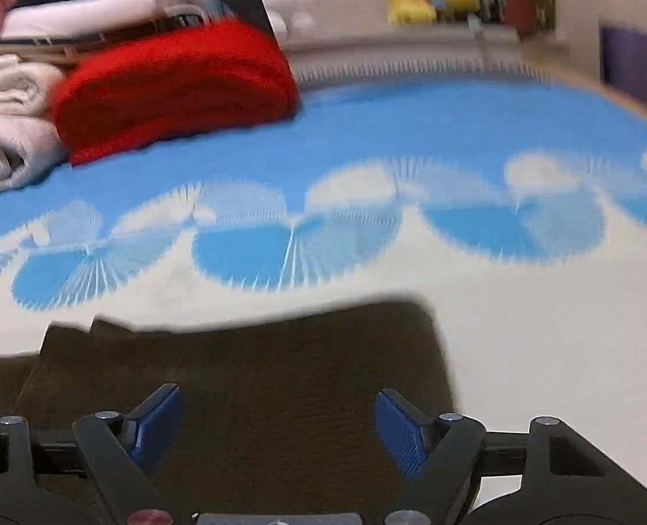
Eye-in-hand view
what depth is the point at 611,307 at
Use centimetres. 37.9 centimetres
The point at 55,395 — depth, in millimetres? 294 millimetres
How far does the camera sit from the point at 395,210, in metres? 0.578 metres
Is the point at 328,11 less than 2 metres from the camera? Yes
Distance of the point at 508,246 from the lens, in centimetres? 48.4 centimetres
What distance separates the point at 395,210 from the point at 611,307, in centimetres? 30.5 centimetres
